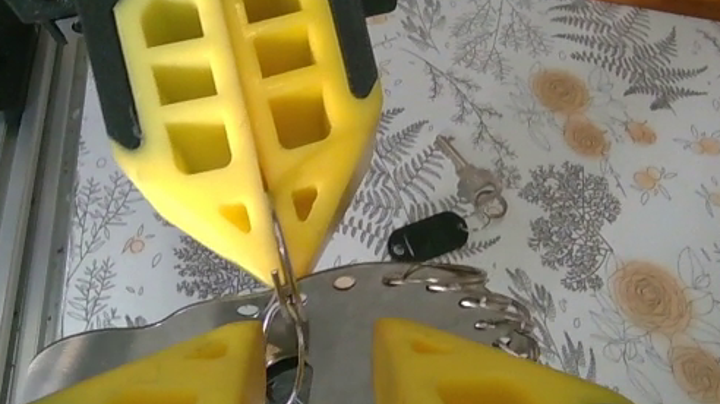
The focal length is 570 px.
<question>Left of the end effector or right of it, where's the black-headed key at 430,234? Tell me briefly.</question>
<answer>I'm going with right.</answer>
<question>How far does the hand need to go straight ahead to be even with the black-headed key at 430,234 in cm? Tell me briefly.</question>
<answer>Approx. 19.3 cm.</answer>
